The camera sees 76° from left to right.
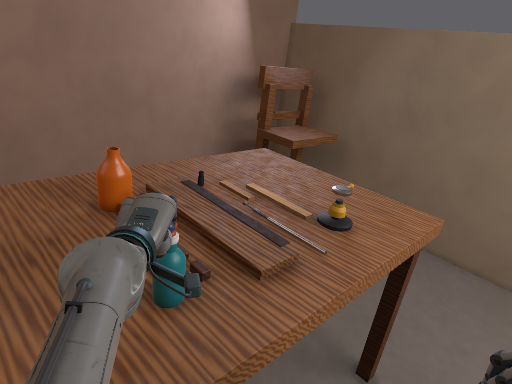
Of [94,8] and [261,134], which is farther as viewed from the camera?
[261,134]

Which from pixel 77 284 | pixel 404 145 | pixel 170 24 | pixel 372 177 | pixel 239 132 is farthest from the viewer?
pixel 239 132

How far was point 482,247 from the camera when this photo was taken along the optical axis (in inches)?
87.34

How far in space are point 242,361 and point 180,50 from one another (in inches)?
91.16

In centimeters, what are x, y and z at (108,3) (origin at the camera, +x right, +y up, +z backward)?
(-87.9, 112.4, -196.9)

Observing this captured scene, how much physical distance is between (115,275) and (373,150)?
2.61m

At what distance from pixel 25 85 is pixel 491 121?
2.76 metres

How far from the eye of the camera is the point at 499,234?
213.3cm

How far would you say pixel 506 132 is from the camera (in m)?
2.01

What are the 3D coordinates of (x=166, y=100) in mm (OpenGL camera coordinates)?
(-663, 678, -2449)

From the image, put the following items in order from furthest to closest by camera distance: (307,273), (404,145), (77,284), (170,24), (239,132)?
(239,132) > (404,145) > (170,24) > (307,273) > (77,284)

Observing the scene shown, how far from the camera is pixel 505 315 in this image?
6.318 feet

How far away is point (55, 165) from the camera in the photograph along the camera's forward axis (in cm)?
209.7

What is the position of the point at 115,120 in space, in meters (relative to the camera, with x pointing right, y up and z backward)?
(-0.957, 0.487, -2.249)

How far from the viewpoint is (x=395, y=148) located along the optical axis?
252.1 centimetres

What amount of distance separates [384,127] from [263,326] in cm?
230.4

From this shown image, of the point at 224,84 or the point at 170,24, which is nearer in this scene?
the point at 170,24

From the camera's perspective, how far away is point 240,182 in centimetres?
123.6

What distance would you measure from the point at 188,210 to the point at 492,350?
1735mm

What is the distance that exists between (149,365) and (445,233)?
7.911 feet

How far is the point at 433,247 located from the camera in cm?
245.3

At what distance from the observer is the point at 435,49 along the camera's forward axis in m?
2.20

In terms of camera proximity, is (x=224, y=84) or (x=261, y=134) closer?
(x=261, y=134)
